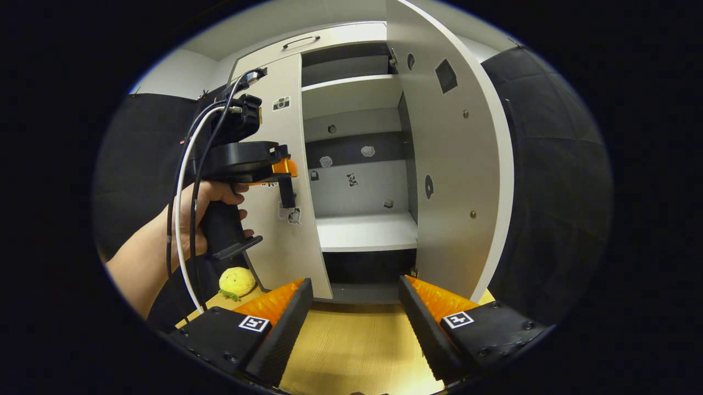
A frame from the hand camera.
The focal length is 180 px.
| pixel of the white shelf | 365,232 |
